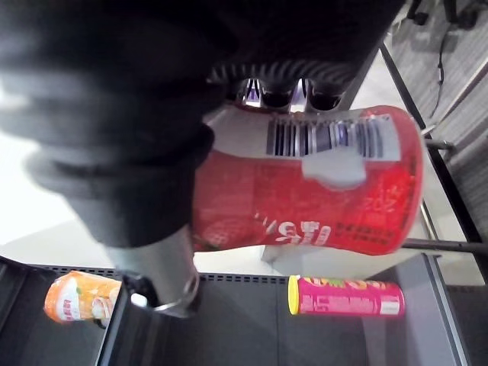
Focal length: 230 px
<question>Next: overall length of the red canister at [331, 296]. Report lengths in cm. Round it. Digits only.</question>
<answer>23</answer>
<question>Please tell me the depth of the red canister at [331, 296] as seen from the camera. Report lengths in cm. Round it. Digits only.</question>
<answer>46</answer>
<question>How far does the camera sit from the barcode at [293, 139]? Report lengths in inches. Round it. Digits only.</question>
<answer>3</answer>
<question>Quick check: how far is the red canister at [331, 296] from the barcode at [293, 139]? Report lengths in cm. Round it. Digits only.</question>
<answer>47</answer>
